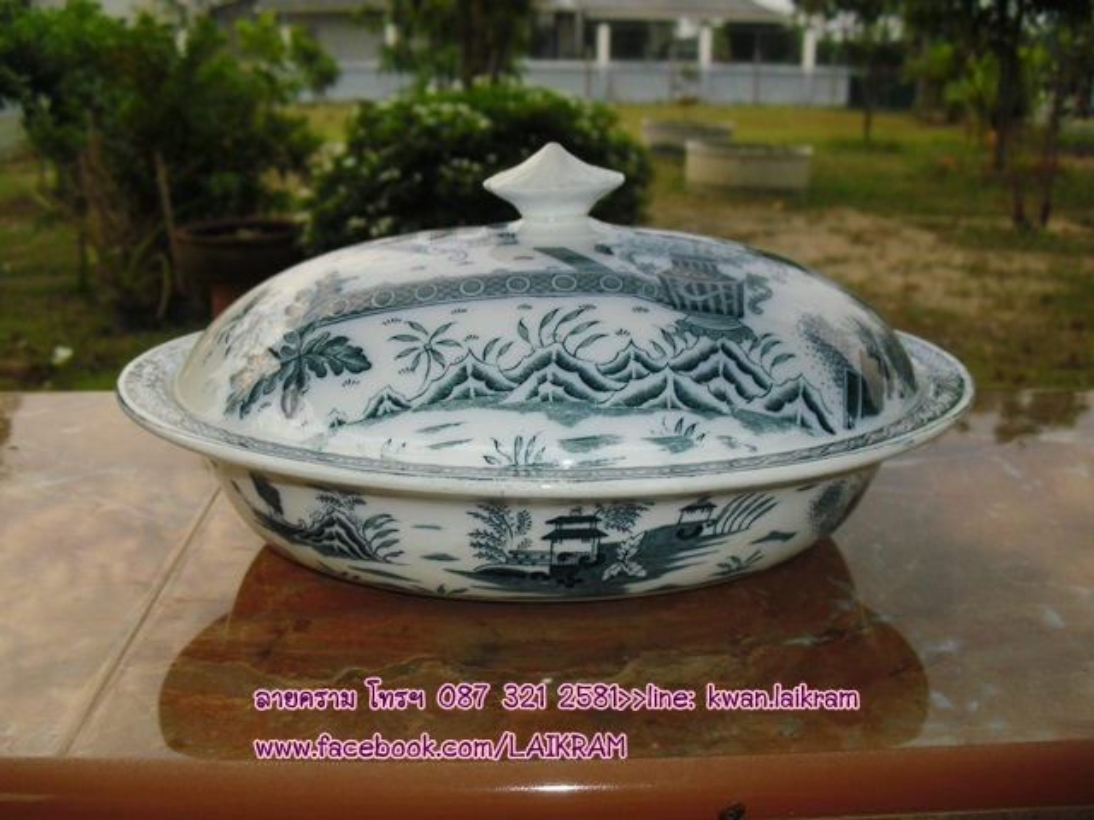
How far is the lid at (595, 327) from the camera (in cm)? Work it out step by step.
Edge pixels: (173, 384), (919, 379)
Physical size ≈ 26.4 cm
Size in the image = √((919 - 173)² + (384 - 379)²) = 746 px
Focal length ≈ 1140 px
Distance = focal length × physical size / size in the image = 1140 × 26.4 / 746 = 40.3 cm
